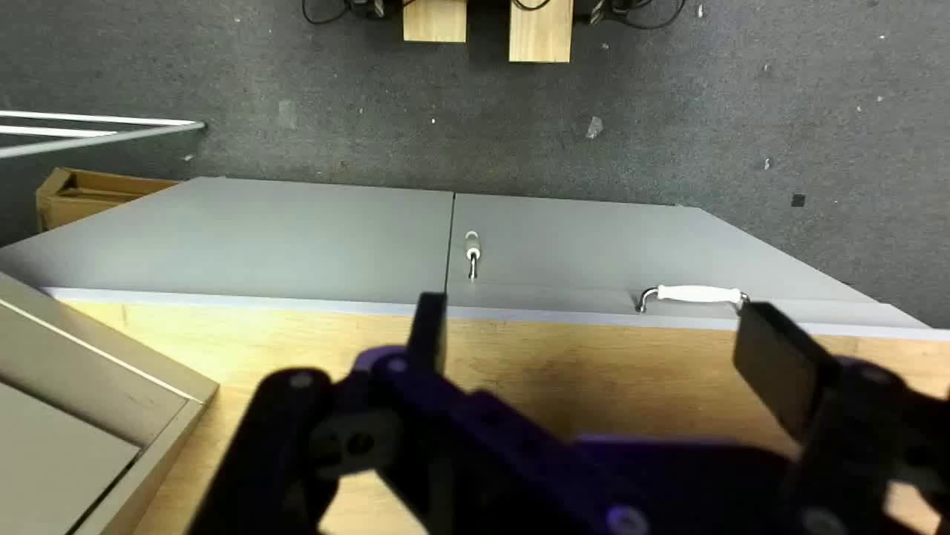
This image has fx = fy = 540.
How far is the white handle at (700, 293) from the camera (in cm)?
67.3
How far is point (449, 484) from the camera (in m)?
0.10
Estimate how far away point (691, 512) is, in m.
0.09
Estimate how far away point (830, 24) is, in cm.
139.7
